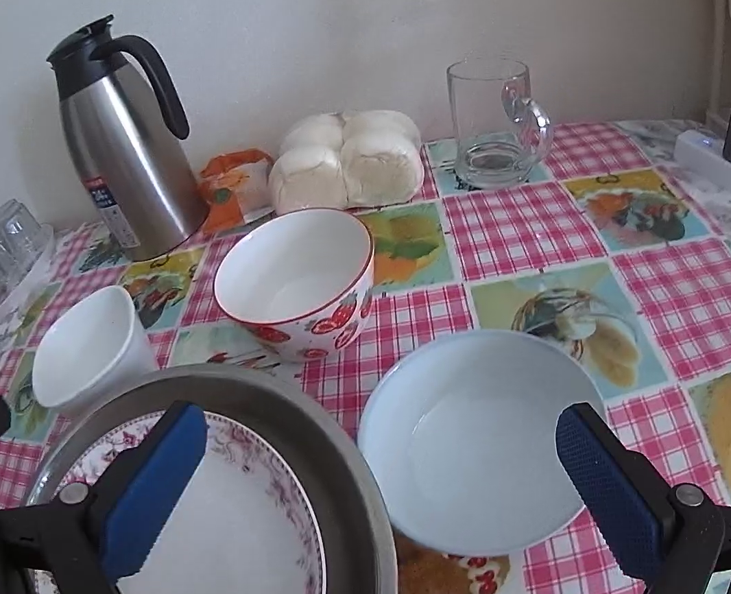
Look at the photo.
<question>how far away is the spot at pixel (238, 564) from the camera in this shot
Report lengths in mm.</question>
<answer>176 mm</answer>
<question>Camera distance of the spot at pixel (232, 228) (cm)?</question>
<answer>44.6 cm</answer>
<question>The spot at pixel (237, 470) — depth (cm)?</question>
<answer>20.4 cm</answer>
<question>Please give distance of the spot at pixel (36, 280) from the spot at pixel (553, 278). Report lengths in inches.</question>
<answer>26.7 in</answer>
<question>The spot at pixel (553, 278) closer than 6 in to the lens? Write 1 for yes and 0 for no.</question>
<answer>0</answer>
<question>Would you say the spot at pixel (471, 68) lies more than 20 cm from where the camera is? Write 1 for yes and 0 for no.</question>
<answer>1</answer>
